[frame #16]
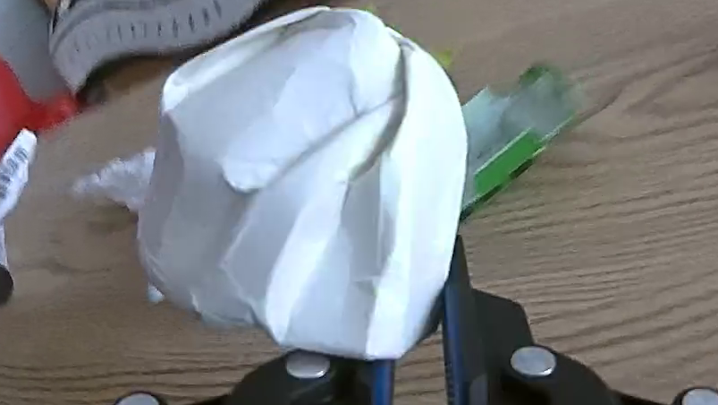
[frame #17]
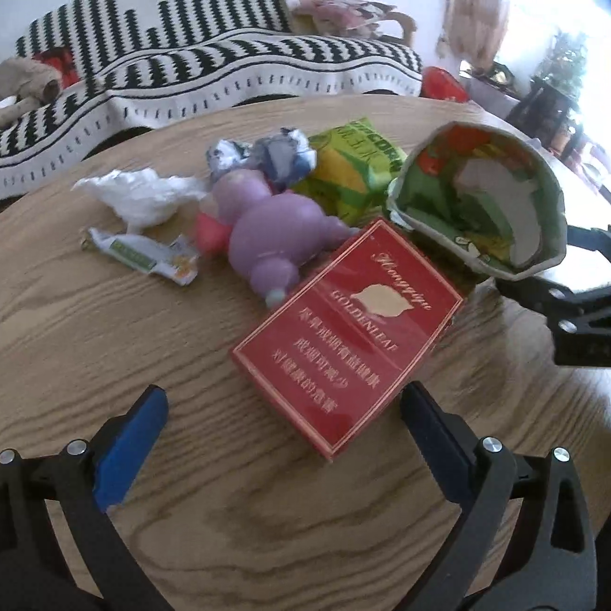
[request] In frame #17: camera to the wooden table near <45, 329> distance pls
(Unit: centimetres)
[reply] 13.4 centimetres
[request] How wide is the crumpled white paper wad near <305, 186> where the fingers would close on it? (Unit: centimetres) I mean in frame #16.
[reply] 5.7 centimetres
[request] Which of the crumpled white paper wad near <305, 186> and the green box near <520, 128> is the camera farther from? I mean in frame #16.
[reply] the green box
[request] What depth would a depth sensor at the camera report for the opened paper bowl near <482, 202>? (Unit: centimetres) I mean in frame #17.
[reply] 10.5 centimetres
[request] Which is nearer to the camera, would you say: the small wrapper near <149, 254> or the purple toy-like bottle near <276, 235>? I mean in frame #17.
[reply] the purple toy-like bottle
